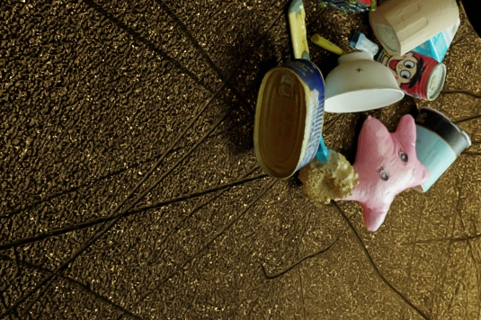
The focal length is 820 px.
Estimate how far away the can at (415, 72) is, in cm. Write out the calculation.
Opposite edges: (376, 58), (444, 81)
True size parallel to the image plane ≈ 11.1 cm
Apparent size = sqrt((444 - 376)^2 + (81 - 58)^2) = 72 px
Distance = focal length * true size / apparent size = 820 * 11.1 / 72 = 126.4 cm
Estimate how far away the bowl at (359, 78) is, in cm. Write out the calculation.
Opposite edges: (324, 92), (404, 92)
True size parallel to the image plane ≈ 11.0 cm
Apparent size = 404 - 324 = 80 px
Distance = focal length * true size / apparent size = 820 * 11.0 / 80 = 112.8 cm
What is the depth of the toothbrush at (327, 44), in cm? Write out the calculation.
Opposite edges: (310, 38), (379, 47)
True size parallel to the image plane ≈ 9.7 cm
Apparent size = sqrt((379 - 310)^2 + (47 - 38)^2) = 70 px
Distance = focal length * true size / apparent size = 820 * 9.7 / 70 = 113.6 cm
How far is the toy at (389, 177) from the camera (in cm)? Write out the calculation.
Opposite edges: (404, 114), (373, 231)
True size parallel to the image plane ≈ 19.0 cm
Apparent size = sqrt((404 - 373)^2 + (231 - 114)^2) = 121 px
Distance = focal length * true size / apparent size = 820 * 19.0 / 121 = 128.8 cm
